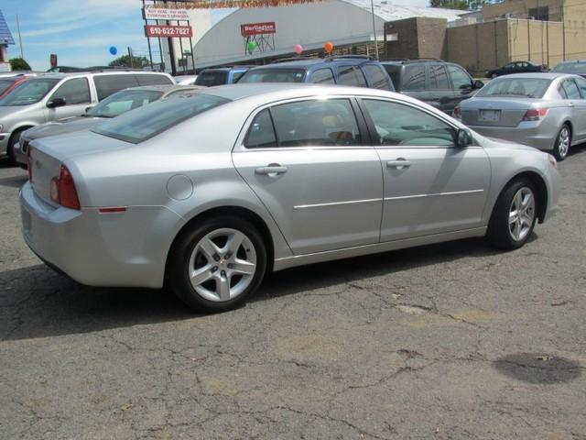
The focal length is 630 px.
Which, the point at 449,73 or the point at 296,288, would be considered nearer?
the point at 296,288

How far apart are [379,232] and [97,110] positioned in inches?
260

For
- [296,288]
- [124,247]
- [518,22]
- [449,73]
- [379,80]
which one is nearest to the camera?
[124,247]

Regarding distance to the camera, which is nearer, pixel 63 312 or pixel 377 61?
pixel 63 312

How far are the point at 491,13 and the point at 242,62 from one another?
29192mm

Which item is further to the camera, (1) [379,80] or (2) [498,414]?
(1) [379,80]

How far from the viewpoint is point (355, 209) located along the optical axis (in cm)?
488

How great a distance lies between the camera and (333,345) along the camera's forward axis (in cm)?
398

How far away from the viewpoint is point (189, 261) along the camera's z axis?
4227mm

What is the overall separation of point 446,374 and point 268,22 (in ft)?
220

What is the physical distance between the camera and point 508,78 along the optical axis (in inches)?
457

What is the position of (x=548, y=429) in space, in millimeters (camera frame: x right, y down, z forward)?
(1255, 1030, 3088)

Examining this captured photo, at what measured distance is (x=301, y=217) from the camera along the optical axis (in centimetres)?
465

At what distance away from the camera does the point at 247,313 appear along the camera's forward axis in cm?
450

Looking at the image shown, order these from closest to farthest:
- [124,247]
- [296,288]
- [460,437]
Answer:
1. [460,437]
2. [124,247]
3. [296,288]

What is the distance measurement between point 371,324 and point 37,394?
2.13 meters

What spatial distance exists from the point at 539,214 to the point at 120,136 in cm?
406

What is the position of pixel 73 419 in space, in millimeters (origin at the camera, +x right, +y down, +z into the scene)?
(-1093, 992, 3127)

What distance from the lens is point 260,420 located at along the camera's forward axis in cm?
313

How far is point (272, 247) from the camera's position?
4609 millimetres

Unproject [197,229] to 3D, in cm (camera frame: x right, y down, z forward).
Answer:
(-64, 6, 421)

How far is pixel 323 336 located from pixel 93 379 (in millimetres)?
1443

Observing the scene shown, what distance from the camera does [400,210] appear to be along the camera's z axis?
5137mm
